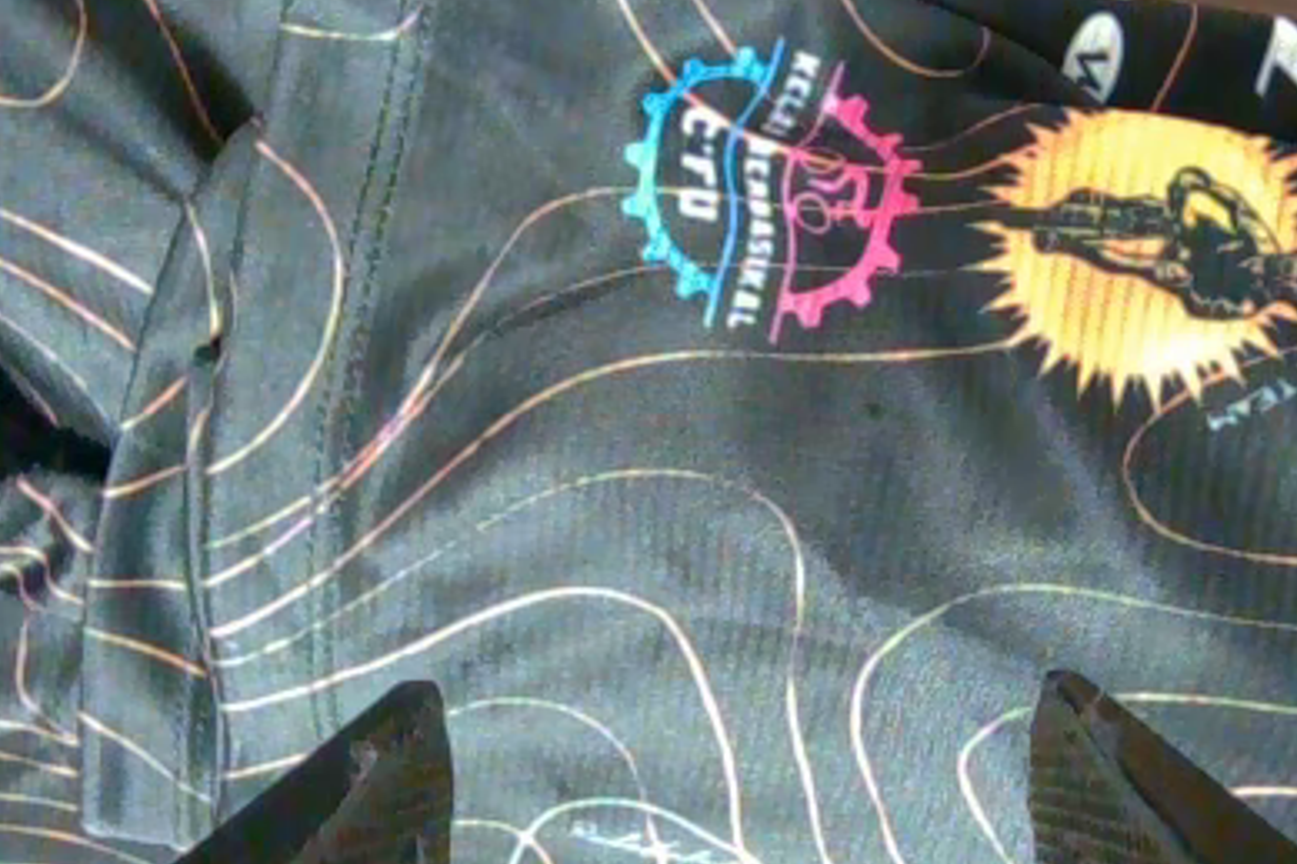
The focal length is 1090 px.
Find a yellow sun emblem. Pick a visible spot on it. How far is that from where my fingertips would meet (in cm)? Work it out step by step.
Where the fingertips would meet: pixel (731, 766), depth ≈ 9.5 cm
Yellow sun emblem: pixel (1148, 218), depth ≈ 12.6 cm
Forward = object depth − fingertip depth = 12.6 − 9.5 = 3.1 cm
Right of the fingertips ≈ 4.9 cm
Down from the fingertips ≈ -5.2 cm
Straight-line distance = √(forward² + right² + down²) = √(3.1² + 4.9² + (-5.2)²) = 7.8 cm
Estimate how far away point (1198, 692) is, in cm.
13.2
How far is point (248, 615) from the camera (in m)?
0.159
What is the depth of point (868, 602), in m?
0.141
